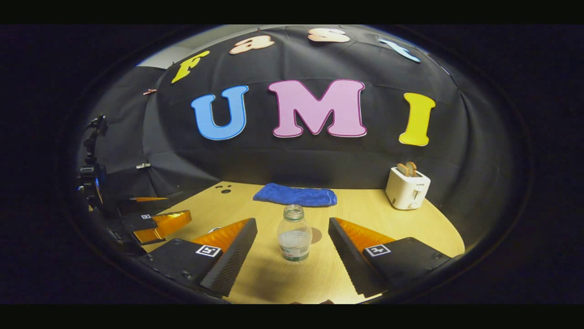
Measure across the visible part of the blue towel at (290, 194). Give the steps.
True span ≈ 36.1 cm
Opposite edges: (258, 191), (337, 200)
Span in pixels = √((337 − 258)² + (200 − 191)²) = 80 px
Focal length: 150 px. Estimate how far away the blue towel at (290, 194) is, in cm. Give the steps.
Distance from the camera = focal length × true span / span in pixels = 150 × 36.1 / 80 = 67.7 cm
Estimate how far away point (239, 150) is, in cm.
67.4
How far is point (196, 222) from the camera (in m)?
0.47
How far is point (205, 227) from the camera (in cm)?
44.5
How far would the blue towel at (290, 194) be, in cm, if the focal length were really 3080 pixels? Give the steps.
Distance from the camera = focal length × true span / span in pixels = 3080 × 36.1 / 80 = 1389.8 cm
